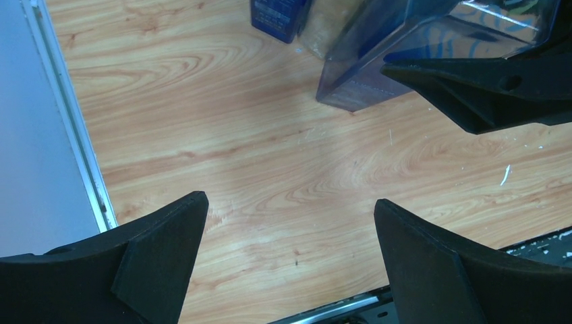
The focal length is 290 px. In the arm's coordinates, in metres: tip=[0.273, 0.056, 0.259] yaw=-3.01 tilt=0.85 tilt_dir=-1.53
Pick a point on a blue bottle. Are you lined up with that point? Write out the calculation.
Blue bottle: at (278, 16)
Going straight down, the gripper lands at: (272, 173)
Gap right in the image: about 0.001 m
Gap up in the image: about 0.176 m
Image right, in the arm's axes = (cos(yaw), sin(yaw)) = (cos(-3.01), sin(-3.01)) = (-0.991, -0.131)
Image up, in the arm's axes = (-sin(yaw), cos(yaw)) = (0.131, -0.991)
Move = gap right * image right + gap up * image up = 0.001 * (-0.991, -0.131) + 0.176 * (0.131, -0.991) = (0.022, -0.175) m
Goal = tip + move = (0.273, 0.056) + (0.022, -0.175) = (0.295, -0.119) m
Length of the move = sqrt(0.022^2 + (-0.175)^2) = 0.176 m
Lined up (within 0.02 m)? 0.176 >= 0.02, so no
